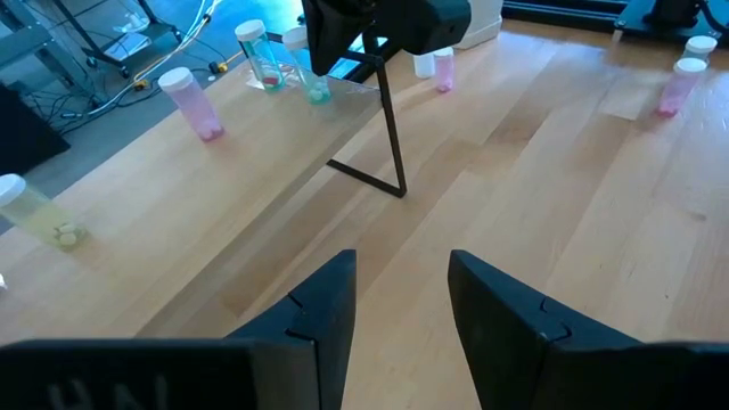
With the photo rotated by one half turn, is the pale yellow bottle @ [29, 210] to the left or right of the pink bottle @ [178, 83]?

right

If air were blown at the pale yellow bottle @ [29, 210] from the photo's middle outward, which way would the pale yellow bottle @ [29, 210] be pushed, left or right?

left

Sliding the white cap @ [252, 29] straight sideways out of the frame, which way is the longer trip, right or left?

right

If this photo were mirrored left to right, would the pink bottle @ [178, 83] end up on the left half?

no

